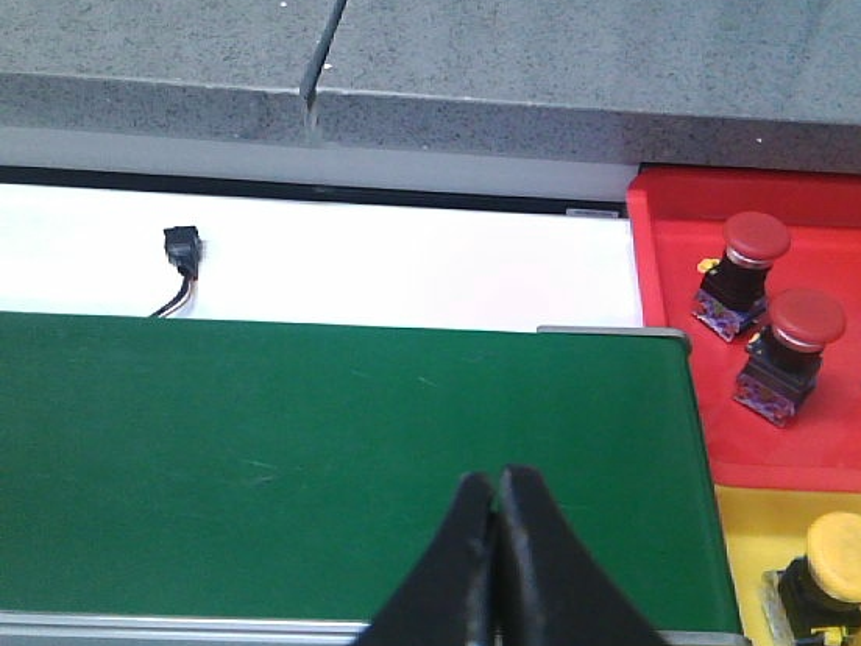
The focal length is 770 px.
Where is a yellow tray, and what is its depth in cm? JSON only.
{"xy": [768, 521], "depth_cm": 38.9}
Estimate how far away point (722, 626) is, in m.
0.295
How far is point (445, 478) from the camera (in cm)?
33.4
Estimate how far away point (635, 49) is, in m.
0.534
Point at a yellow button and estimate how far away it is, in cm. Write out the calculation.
Position in the image: (853, 557)
Opposite edges: (854, 514), (854, 603)
Size in the image = 603 - 514 = 89 px
Actual size ≈ 3.6 cm
Depth = focal length · actual size / size in the image = 770 · 3.6 / 89 = 31.1 cm
